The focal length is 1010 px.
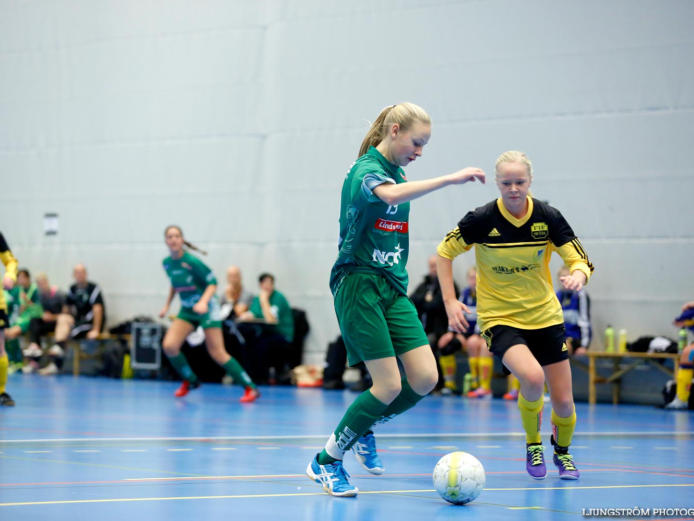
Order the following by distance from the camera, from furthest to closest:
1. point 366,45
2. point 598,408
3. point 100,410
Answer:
point 366,45 → point 598,408 → point 100,410

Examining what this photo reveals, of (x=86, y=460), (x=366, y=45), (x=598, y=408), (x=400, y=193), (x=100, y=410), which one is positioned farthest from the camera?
(x=366, y=45)

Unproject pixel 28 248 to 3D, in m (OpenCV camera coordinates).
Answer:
(-6.35, -0.24, 20.22)

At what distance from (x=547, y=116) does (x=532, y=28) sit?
1.32 m

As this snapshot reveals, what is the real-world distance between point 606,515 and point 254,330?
11.7 m

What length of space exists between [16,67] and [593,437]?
15.7m

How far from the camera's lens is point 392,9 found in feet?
52.3

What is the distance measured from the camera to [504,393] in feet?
48.0

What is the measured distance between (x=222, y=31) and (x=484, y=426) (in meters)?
10.7

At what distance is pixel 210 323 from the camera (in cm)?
1223

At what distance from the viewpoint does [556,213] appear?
19.0 ft

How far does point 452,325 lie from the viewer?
18.6 feet

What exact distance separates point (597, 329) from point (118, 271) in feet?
30.3

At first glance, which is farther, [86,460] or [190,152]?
[190,152]

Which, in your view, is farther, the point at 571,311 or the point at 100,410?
the point at 571,311

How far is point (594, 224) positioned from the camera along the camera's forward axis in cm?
1409

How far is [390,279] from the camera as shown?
5.01m

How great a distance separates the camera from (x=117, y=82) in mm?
19061

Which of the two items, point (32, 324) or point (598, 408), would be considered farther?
point (32, 324)

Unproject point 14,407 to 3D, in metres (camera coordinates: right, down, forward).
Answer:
(-3.46, 1.53, 10.56)

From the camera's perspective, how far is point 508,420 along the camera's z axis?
10.1 meters

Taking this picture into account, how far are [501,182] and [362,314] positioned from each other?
129cm

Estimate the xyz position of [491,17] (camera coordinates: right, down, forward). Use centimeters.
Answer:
(214, -359, 1502)
